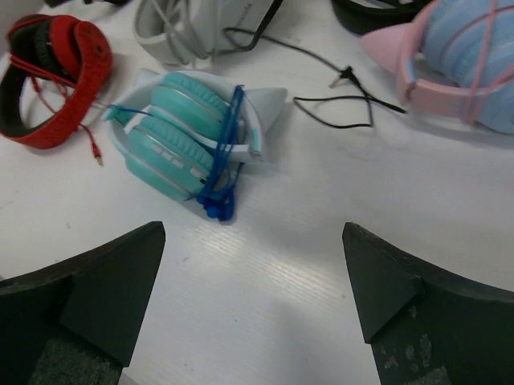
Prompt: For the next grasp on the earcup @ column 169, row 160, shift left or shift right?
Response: Left.

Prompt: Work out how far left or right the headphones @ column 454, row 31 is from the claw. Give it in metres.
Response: Right by 0.147 metres.

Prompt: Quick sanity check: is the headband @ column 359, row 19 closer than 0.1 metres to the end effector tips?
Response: Nope.

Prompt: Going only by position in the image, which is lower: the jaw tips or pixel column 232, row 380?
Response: Pixel column 232, row 380.

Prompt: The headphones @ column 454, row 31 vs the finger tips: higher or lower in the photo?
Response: Higher.

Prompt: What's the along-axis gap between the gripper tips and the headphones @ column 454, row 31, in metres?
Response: Roughly 0.161 metres.

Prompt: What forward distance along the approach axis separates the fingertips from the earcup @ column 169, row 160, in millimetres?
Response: Roughly 104 millimetres.

